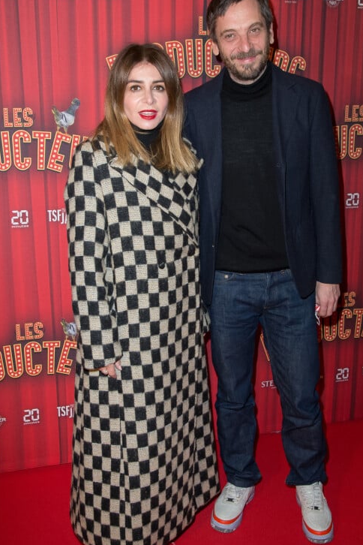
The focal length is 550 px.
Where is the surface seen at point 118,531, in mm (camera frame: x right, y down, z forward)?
(-215, 889, 1923)

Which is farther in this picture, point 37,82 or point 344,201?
point 344,201

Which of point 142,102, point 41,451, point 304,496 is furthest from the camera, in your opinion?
point 41,451

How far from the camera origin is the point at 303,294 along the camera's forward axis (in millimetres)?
2074

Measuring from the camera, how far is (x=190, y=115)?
6.75 ft

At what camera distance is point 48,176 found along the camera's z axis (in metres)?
2.37

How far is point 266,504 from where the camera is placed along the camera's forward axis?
2.34 m

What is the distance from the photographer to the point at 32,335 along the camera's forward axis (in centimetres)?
251

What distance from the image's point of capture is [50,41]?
2.26 meters

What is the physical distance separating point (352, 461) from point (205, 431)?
0.91 metres

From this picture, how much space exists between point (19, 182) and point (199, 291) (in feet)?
3.08

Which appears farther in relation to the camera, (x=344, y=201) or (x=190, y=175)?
(x=344, y=201)

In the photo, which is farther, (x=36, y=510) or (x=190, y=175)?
(x=36, y=510)

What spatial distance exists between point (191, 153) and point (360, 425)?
6.02ft

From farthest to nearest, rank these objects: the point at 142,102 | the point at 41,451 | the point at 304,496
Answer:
1. the point at 41,451
2. the point at 304,496
3. the point at 142,102

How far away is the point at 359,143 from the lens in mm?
2706

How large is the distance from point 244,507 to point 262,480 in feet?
0.71

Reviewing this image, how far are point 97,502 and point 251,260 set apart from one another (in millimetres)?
1011

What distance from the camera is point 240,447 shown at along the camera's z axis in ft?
7.47

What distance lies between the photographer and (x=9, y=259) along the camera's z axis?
2.42 m

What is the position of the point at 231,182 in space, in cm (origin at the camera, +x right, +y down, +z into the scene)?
(18, -33, 200)

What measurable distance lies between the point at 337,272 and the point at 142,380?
822 mm

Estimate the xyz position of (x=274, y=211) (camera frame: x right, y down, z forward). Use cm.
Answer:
(34, -22, 201)
